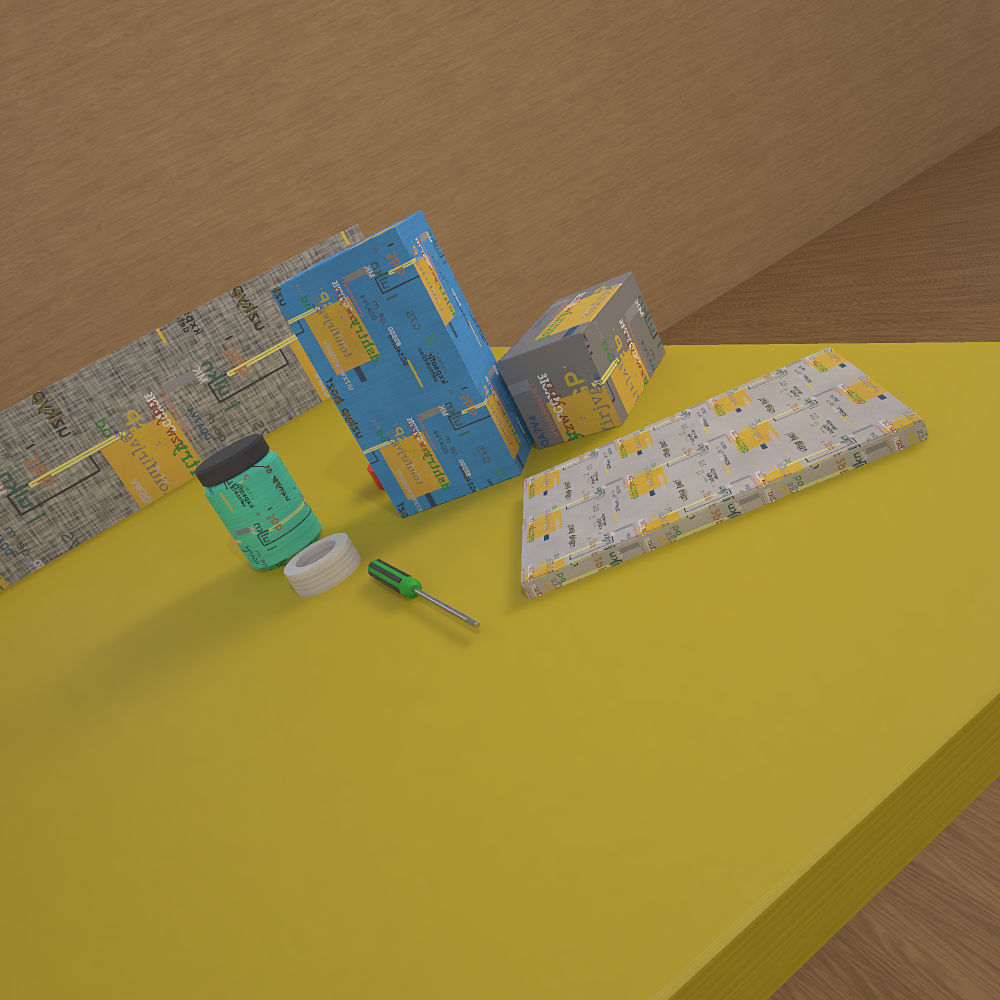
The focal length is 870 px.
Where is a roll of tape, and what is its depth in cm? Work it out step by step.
Location: (325, 568)
Opposite edges: (291, 584), (353, 546)
Apparent size = √((353 - 291)² + (584 - 546)²) = 73 px
Actual size ≈ 4.9 cm
Depth = focal length · actual size / apparent size = 870 · 4.9 / 73 = 58.4 cm
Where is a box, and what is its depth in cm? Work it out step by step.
Location: (408, 367)
Opposite edges: (345, 249), (467, 494)
Apparent size = √((467 - 345)² + (494 - 249)²) = 274 px
Actual size ≈ 18.7 cm
Depth = focal length · actual size / apparent size = 870 · 18.7 / 274 = 59.4 cm
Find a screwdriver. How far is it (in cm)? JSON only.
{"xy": [410, 587], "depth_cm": 50.8}
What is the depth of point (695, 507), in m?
0.429
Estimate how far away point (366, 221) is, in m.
3.156
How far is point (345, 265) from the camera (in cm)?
56.8
